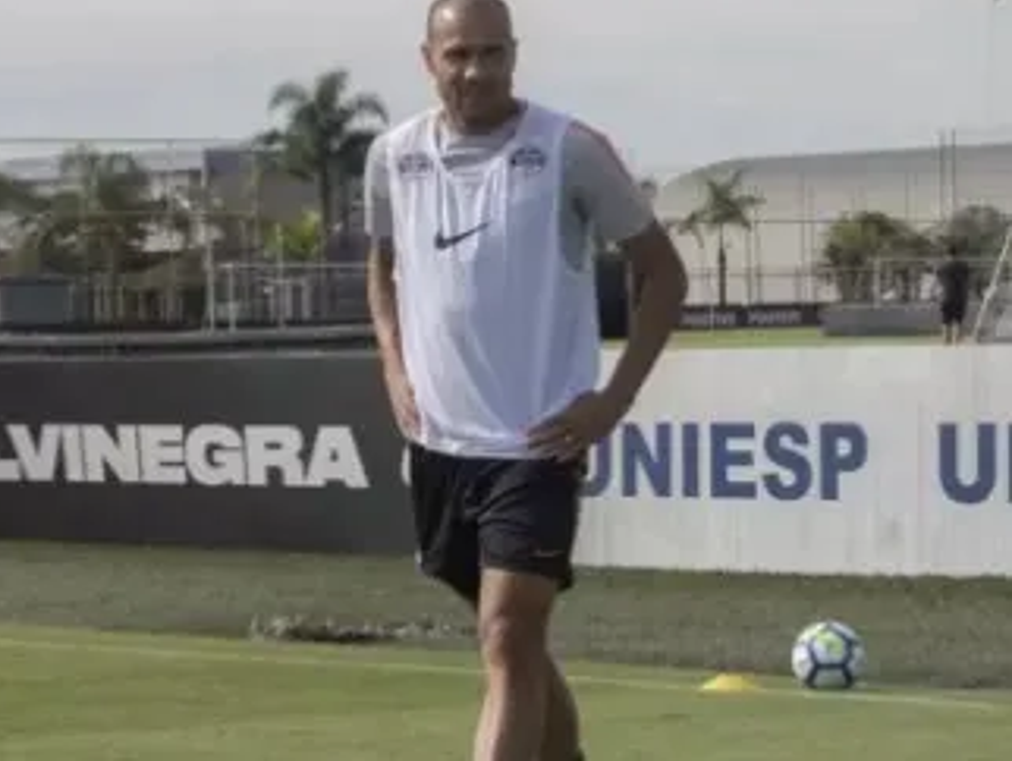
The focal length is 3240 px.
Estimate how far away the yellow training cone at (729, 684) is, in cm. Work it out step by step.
Edge pixels: (699, 687), (759, 687)
Real size ≈ 22.7 cm
Size in the image = 759 - 699 = 60 px
Distance = focal length · real size / size in the image = 3240 · 22.7 / 60 = 1225.8 cm
